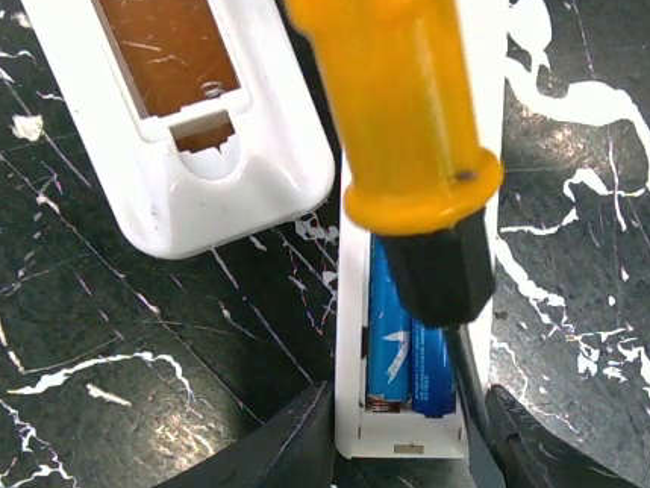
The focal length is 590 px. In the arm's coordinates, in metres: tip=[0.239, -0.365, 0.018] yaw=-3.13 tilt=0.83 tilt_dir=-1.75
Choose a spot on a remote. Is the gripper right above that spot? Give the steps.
Remote: at (385, 440)
Going straight down, the gripper lands at: (406, 400)
Offset right in the picture ≈ -0.007 m
Offset up in the picture ≈ -0.008 m
Picture right, in the arm's axes = (cos(yaw), sin(yaw)) = (cos(-3.13), sin(-3.13)) = (-1.000, -0.012)
Picture up, in the arm's axes = (-sin(yaw), cos(yaw)) = (0.012, -1.000)
Move = offset right × picture right + offset up × picture up = -0.007 × (-1.000, -0.012) + (-0.008) × (0.012, -1.000) = (0.007, 0.008) m
New position = tip + move = (0.239, -0.365) + (0.007, 0.008) = (0.246, -0.357) m
Distance to move = √(0.007² + 0.008²) = 0.011 m
Lined up (within 0.02 m)? 0.011 < 0.02, so yes
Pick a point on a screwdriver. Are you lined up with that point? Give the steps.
Screwdriver: at (390, 76)
Going straight down, the gripper lands at: (406, 400)
Offset right in the picture ≈ -0.019 m
Offset up in the picture ≈ 0.048 m
Picture right, in the arm's axes = (cos(yaw), sin(yaw)) = (cos(-3.13), sin(-3.13)) = (-1.000, -0.012)
Picture up, in the arm's axes = (-sin(yaw), cos(yaw)) = (0.012, -1.000)
Move = offset right × picture right + offset up × picture up = -0.019 × (-1.000, -0.012) + 0.048 × (0.012, -1.000) = (0.020, -0.048) m
New position = tip + move = (0.239, -0.365) + (0.020, -0.048) = (0.259, -0.413) m
Distance to move = √(0.020² + (-0.048)²) = 0.052 m
Lined up (within 0.02 m)? 0.052 ≥ 0.02, so no
